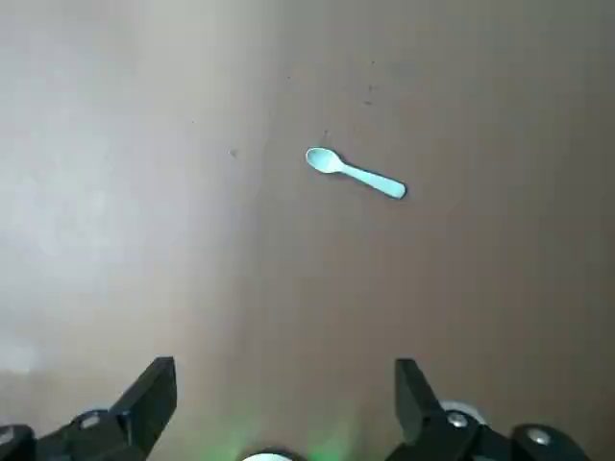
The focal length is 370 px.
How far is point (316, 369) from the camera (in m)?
0.63
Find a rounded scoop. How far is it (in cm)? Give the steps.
Pixel: (323, 158)
Opposite edges: (307, 159), (340, 159)
Size in pixels = 340 - 307 = 33 px
True size ≈ 5.0 cm
Depth = focal length · true size / size in pixels = 370 · 5.0 / 33 = 56.1 cm
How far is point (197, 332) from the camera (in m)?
0.62
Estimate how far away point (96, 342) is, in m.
0.62
